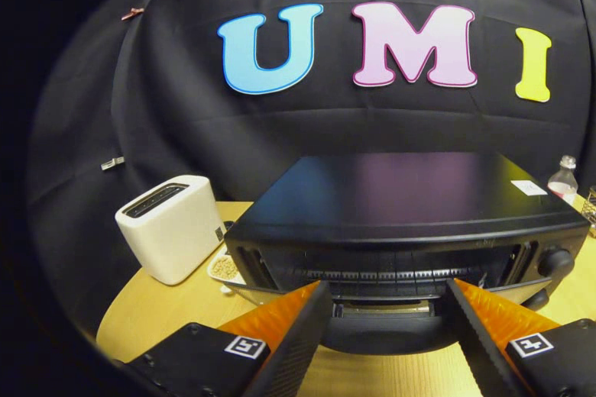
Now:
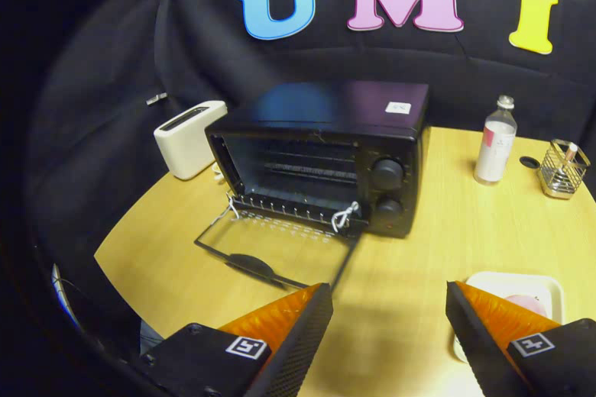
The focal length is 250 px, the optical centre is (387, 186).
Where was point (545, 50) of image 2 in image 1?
[544, 97]
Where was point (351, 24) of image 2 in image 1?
[358, 78]
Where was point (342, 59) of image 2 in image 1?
[347, 122]
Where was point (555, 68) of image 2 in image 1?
[553, 115]
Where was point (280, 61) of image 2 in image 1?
[269, 125]
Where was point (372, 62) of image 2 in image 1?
[382, 125]
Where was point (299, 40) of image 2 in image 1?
[292, 97]
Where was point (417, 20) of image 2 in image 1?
[431, 75]
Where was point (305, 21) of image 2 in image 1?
[301, 72]
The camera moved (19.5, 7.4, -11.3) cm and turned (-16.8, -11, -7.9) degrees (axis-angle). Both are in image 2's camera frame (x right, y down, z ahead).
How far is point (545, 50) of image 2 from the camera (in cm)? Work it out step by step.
Match in image 1: (544, 97)
Lens distortion: too large to triangulate
Depth by eye ≈ 56.2 cm
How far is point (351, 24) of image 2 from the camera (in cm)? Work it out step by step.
Match in image 1: (358, 78)
Lens distortion: too large to triangulate
Depth by eye ≈ 60.3 cm
